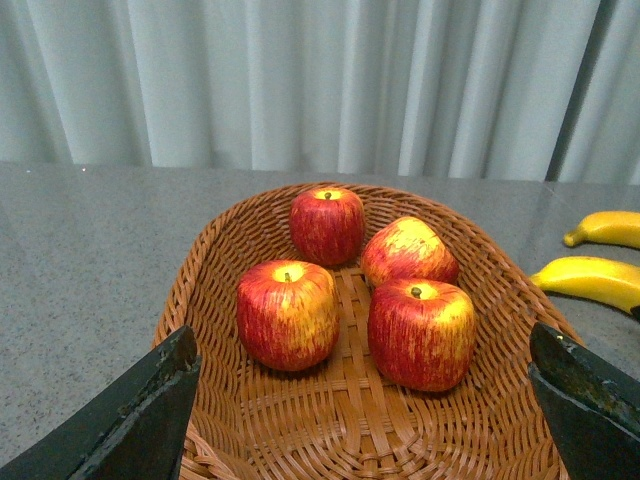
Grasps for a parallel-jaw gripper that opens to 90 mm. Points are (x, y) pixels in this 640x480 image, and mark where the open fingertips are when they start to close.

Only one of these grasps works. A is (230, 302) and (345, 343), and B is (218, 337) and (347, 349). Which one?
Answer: A

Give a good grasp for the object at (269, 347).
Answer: [[220, 317], [354, 313]]

